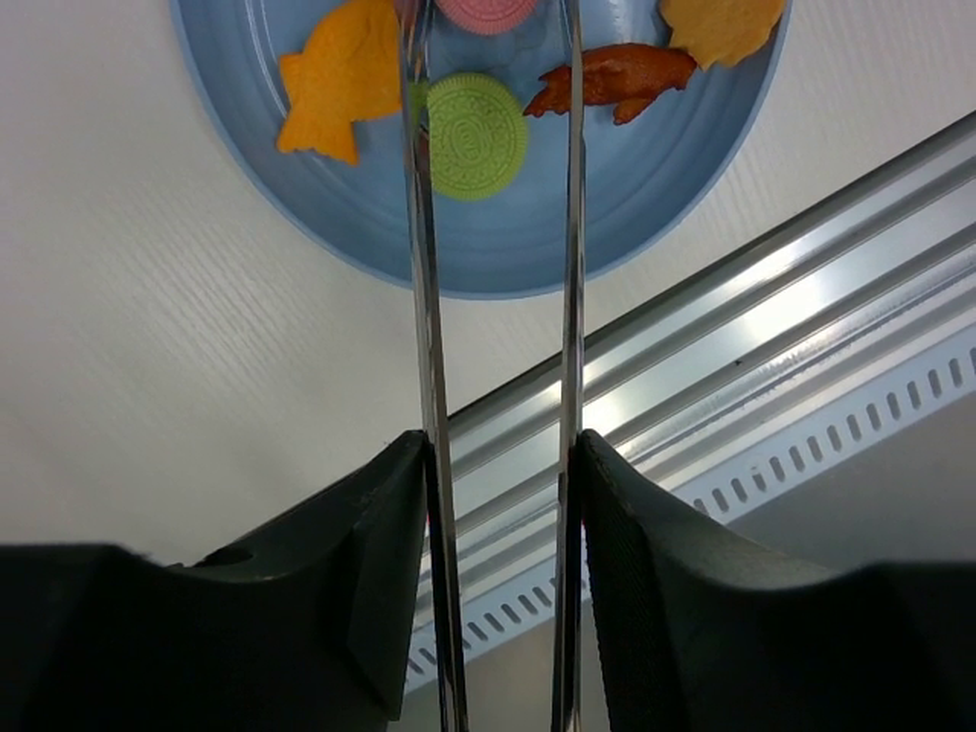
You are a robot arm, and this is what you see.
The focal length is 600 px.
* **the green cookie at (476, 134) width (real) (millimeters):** 36
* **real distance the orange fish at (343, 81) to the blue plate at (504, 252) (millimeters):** 84
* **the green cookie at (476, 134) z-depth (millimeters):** 218
